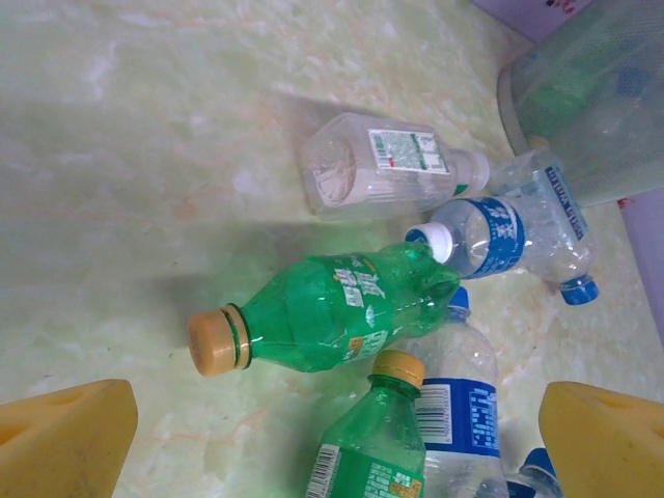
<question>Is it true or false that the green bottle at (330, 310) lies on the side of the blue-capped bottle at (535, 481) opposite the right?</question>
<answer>true</answer>
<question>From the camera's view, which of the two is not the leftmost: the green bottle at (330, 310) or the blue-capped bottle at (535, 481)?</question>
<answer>the blue-capped bottle</answer>
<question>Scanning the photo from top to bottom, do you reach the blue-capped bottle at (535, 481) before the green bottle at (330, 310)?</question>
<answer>no</answer>
